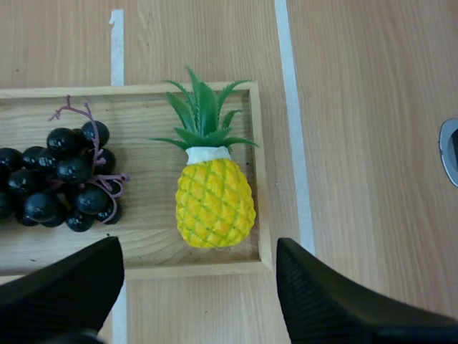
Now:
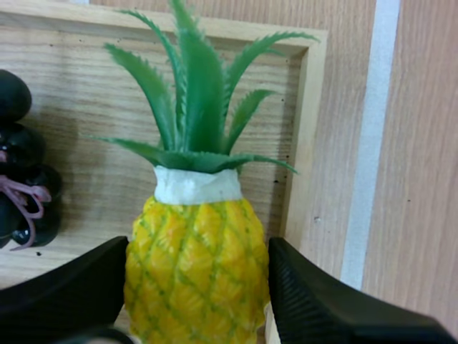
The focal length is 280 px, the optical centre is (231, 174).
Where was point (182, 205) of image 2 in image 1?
[203, 161]
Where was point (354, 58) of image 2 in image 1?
[277, 92]
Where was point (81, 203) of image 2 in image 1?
[133, 197]
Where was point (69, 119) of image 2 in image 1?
[120, 148]
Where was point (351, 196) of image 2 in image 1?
[293, 167]
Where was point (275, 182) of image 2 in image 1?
[247, 164]
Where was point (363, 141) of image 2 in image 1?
[292, 135]
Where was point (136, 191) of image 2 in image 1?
[166, 183]
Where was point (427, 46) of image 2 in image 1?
[313, 81]
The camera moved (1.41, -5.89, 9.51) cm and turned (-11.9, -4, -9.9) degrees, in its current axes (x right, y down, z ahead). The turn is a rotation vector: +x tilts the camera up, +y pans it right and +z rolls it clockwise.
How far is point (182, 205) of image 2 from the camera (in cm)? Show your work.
Match in image 1: (203, 161)
Lens distortion: small
Without the rotation = (203, 161) rotated by (11.9, 4, 9.9) degrees = (230, 99)
Parallax in y = 99 - 205 = -106 px
Pixels from centre = 99 - 174 = -75 px
Depth = (focal length · move down - pixels from centre · move ahead) / parallax = (280 · (-5.89) - (-75) · 9.51) / (-106) = (-1649.2 - (-713.25)) / (-106) = -935.95 / (-106) = 8.8 cm
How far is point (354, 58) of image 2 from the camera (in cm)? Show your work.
Match in image 1: (277, 92)
Lens distortion: small
Without the rotation = (277, 92) rotated by (11.9, 4, 9.9) degrees = (322, 34)
Parallax in x = 322 - 354 = -32 px
Pixels from centre = 322 - 231 = 91 px
Depth = (focal length · move right - pixels from centre · move ahead) / parallax = (280 · 1.41 - 91 · 9.51) / (-32) = (394.8 - 865.41) / (-32) = -470.61 / (-32) = 14.7 cm
